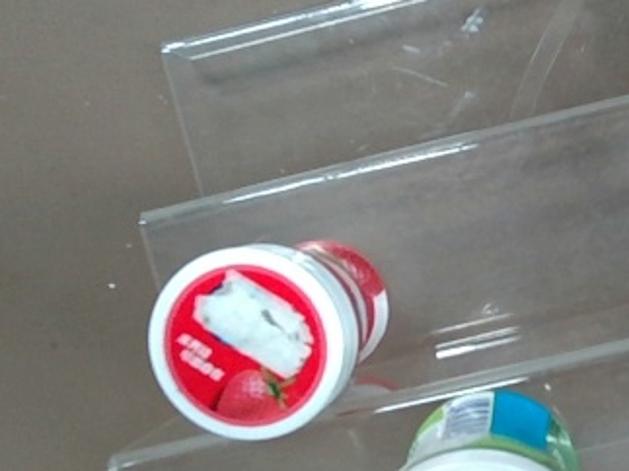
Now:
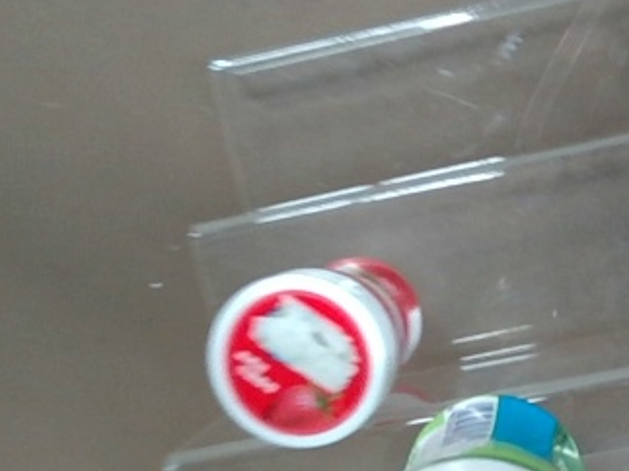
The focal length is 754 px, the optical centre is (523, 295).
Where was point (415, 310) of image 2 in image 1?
[381, 294]
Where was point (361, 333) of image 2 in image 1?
[314, 311]
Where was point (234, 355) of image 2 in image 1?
[176, 339]
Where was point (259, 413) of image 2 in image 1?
[206, 403]
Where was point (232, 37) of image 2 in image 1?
[186, 19]
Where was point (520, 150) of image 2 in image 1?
[491, 124]
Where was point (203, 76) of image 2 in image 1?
[156, 62]
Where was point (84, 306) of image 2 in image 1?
[35, 309]
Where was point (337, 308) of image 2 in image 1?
[288, 283]
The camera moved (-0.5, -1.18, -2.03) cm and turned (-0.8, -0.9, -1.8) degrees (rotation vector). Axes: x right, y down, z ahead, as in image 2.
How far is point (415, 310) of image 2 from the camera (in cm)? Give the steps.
Same point in image 1: (381, 294)
Lens distortion: small
Without the rotation = (381, 294) rotated by (0.8, 0.9, 1.8) degrees = (393, 279)
Disparity in y = 279 - 310 = -31 px
Pixels from centre = 279 - 295 = -16 px
Depth = (focal length * move down - pixels from centre * move ahead) / disparity = (754 * (-1.18) - (-16) * (-2.03)) / (-31) = (-889.72 - 32.48) / (-31) = -922.2 / (-31) = 29.7 cm
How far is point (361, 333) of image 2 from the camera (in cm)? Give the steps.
Same point in image 1: (314, 311)
Lens distortion: small
Without the rotation = (314, 311) rotated by (0.8, 0.9, 1.8) degrees = (326, 294)
Disparity in y = 294 - 333 = -39 px
Pixels from centre = 294 - 295 = -1 px
Depth = (focal length * move down - pixels from centre * move ahead) / disparity = (754 * (-1.18) - (-1) * (-2.03)) / (-39) = (-889.72 - 2.03) / (-39) = -891.75 / (-39) = 22.9 cm
